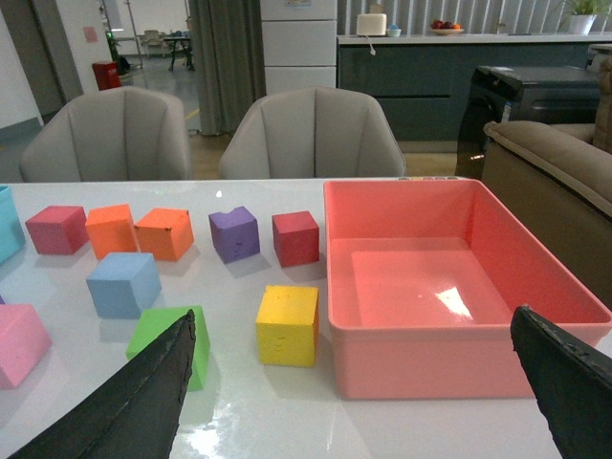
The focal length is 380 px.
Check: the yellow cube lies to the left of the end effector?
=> yes
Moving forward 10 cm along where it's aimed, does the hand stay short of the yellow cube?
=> yes
